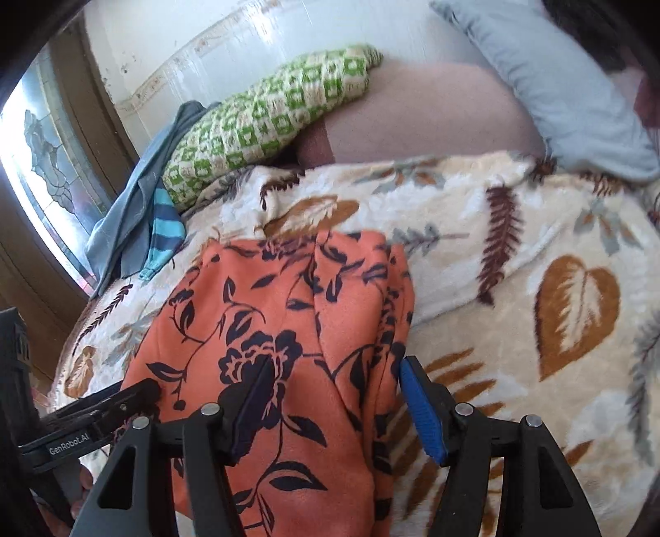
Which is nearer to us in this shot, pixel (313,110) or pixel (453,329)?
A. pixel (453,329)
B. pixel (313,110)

A

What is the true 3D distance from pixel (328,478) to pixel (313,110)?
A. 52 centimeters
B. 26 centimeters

A

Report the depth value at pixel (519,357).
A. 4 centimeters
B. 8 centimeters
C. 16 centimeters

C

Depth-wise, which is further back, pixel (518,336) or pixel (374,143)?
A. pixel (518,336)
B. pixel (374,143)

B

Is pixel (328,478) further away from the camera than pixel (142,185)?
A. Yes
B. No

B

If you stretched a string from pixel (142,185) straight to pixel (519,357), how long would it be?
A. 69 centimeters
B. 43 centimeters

A

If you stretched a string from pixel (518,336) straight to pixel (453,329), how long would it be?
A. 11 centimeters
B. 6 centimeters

B

